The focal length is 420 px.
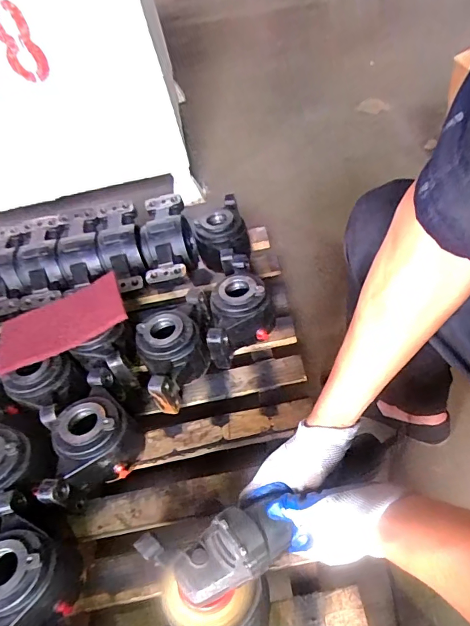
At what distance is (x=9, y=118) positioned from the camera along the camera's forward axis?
1.27 metres

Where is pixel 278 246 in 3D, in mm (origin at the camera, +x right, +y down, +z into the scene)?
(128, -150, 1151)

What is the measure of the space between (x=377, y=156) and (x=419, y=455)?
3.834 ft

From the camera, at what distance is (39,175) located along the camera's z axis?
4.527ft

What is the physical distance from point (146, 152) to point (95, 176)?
16.0 centimetres

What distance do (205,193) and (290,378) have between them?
2.939 feet

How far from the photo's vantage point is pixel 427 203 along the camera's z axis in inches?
12.68

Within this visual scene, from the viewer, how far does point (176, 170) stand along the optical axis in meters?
1.44

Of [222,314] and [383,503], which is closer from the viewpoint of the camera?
[383,503]

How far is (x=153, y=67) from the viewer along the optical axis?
1.38 meters

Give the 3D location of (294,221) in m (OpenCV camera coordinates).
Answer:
(0.181, -0.228, 1.225)

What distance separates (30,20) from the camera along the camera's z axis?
1.16 metres

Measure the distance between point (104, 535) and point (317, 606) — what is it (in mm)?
340

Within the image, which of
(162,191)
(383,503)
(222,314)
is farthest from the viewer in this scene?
(162,191)

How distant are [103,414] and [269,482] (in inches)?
12.61

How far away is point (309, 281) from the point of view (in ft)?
3.58

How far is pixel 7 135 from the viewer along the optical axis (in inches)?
50.92

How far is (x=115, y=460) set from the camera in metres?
0.64

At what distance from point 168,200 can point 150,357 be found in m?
0.44

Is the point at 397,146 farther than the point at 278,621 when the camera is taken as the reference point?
Yes

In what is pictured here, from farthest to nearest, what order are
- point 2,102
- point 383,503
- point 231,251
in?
point 2,102 > point 231,251 > point 383,503

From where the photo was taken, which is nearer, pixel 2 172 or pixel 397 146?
pixel 2 172

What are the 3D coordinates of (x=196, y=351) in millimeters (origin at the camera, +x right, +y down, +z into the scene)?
(-60, 81, 763)
